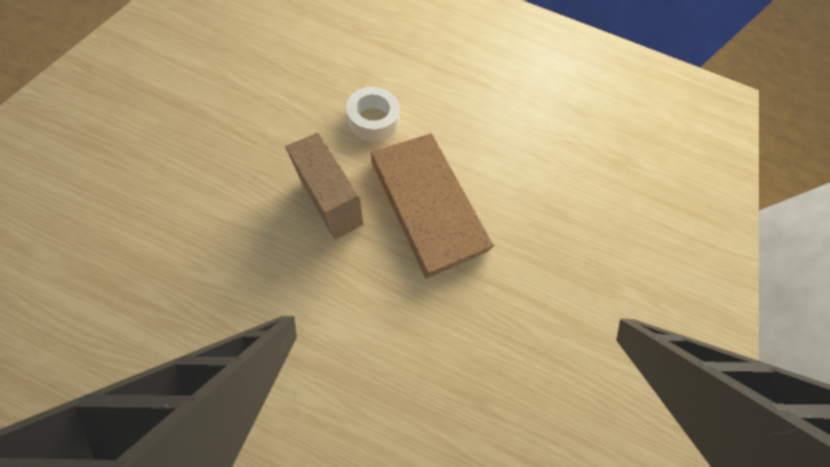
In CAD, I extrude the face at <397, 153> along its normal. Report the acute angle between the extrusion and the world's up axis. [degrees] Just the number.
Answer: 0
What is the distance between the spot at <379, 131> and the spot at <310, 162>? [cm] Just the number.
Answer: 8.8
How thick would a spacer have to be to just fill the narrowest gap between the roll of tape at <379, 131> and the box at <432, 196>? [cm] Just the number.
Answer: 1.9
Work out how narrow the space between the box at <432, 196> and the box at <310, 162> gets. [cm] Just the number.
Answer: 3.0
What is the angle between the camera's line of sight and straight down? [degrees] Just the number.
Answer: 22
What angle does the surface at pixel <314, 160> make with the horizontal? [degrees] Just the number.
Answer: 0
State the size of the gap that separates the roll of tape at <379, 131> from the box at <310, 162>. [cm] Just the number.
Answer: 4.5
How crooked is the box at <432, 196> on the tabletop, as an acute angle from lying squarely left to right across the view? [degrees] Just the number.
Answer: 66
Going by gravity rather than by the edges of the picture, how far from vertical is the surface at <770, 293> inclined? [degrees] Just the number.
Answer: 0
